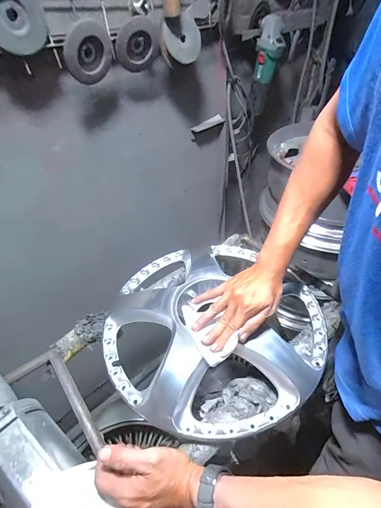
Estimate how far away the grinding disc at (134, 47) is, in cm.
56.7
